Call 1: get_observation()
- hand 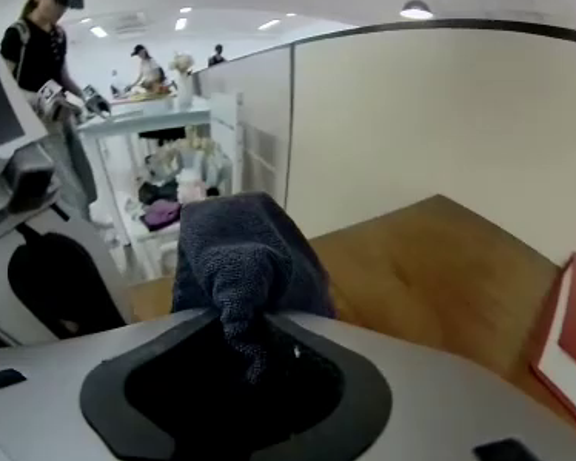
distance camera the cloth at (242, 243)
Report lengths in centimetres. Depth: 11.4 cm.
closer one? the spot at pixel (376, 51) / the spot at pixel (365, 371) The spot at pixel (365, 371) is closer to the camera.
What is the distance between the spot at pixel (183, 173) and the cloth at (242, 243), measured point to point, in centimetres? Somewhere around 74.7 cm.
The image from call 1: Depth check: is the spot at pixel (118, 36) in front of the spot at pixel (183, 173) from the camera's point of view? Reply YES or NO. NO
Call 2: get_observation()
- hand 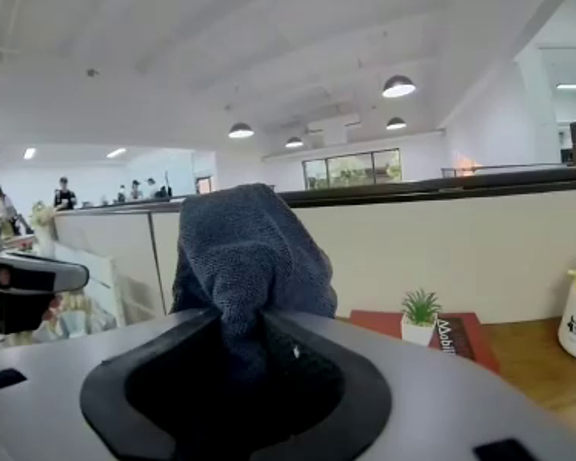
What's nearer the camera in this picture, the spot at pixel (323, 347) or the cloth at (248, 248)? I'd say the spot at pixel (323, 347).
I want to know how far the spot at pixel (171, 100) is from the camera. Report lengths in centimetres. It's 394.3 cm away.
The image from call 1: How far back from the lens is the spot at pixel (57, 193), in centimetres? About 10.8 cm.
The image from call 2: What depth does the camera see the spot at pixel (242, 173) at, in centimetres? Close to 584.8 cm.
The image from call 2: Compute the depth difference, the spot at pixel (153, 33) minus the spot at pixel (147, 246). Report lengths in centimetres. Depth difference is 146.8 cm.
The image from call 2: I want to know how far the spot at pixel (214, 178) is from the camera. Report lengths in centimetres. It's 539.3 cm away.
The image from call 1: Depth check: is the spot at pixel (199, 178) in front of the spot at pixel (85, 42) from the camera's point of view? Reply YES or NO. YES
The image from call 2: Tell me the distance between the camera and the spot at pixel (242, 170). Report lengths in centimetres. It's 584.5 cm away.
